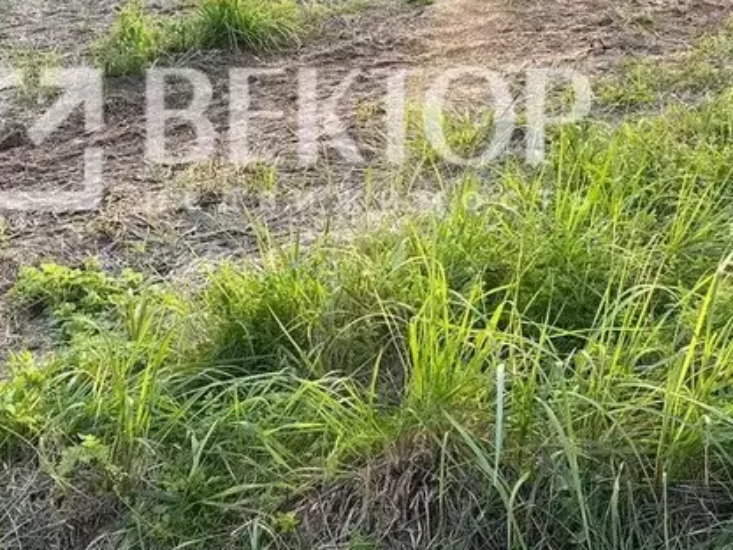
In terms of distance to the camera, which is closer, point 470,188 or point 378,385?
point 378,385

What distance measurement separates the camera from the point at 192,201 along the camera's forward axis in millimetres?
3742

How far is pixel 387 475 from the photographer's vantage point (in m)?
2.29

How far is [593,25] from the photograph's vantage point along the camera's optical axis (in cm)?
543

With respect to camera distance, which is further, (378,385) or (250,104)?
(250,104)

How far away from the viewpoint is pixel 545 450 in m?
2.30

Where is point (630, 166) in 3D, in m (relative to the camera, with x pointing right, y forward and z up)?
(0.71, 3.39, 0.30)

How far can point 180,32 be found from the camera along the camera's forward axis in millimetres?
5133

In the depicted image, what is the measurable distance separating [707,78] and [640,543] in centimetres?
278

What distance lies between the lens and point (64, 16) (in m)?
5.63

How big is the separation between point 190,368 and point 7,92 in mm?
2477

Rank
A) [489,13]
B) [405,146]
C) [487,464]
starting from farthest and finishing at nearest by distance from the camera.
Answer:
[489,13] → [405,146] → [487,464]

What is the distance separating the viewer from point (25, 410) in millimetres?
2519

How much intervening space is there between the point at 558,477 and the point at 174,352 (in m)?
0.88

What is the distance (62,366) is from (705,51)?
3.21 meters

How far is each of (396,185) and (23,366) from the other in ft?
4.13

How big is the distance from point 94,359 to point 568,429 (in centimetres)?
100

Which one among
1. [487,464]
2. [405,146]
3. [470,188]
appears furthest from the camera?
[405,146]

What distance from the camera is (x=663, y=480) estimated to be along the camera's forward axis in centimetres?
225

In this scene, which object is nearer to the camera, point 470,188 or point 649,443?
point 649,443

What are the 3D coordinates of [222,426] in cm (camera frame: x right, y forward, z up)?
(-29, 244, -29)

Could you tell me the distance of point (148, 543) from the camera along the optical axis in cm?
228

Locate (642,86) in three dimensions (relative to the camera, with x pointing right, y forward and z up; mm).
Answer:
(1002, 4515, 691)
